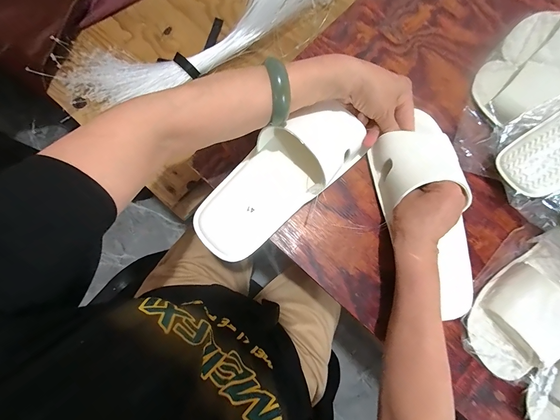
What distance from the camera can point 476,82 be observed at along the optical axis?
41.1 cm

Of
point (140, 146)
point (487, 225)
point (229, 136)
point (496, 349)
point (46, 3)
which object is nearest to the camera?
point (140, 146)

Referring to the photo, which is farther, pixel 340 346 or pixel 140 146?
pixel 340 346

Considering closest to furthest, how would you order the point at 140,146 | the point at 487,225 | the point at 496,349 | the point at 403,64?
the point at 140,146
the point at 496,349
the point at 487,225
the point at 403,64

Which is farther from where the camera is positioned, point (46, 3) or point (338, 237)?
point (46, 3)

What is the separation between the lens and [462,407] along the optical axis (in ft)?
1.072

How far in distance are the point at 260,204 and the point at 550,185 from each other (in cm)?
35.6

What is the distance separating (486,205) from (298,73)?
0.313 meters

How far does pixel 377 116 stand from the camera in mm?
330

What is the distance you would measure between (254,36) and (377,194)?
12.79 inches

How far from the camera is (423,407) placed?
25.4 cm

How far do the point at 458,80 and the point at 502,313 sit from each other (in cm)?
32.9

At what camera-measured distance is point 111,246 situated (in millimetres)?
976

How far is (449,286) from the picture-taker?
34.7cm

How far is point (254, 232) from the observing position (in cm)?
34.3

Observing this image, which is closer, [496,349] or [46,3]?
[496,349]

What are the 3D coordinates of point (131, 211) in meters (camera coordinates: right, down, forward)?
(-0.538, 0.004, 0.999)

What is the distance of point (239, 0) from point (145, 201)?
2.423 feet

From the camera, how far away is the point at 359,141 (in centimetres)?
34.5

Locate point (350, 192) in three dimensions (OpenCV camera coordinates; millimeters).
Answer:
(96, -23, 374)

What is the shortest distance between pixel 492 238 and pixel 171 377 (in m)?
0.411

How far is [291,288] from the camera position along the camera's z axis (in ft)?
1.739

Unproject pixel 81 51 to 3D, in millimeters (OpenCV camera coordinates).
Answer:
(-317, -253, 440)
